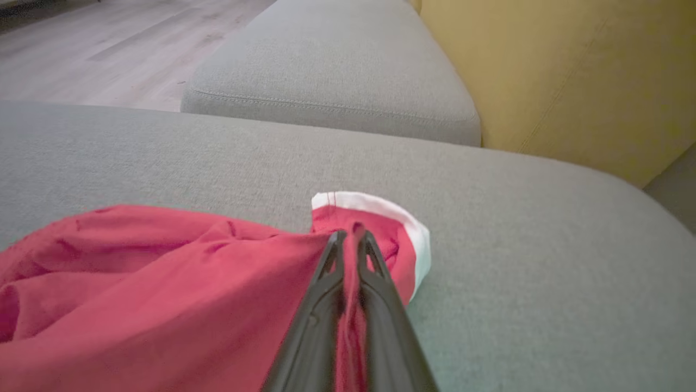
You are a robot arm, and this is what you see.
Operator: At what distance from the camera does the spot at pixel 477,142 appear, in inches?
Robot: 19.7 inches
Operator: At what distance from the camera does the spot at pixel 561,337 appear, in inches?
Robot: 6.7 inches
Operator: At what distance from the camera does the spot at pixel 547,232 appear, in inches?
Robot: 9.3 inches
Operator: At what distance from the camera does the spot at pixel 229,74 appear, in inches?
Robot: 17.9 inches
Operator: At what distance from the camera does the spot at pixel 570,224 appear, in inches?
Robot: 9.9 inches
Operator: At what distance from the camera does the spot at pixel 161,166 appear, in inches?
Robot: 9.4 inches
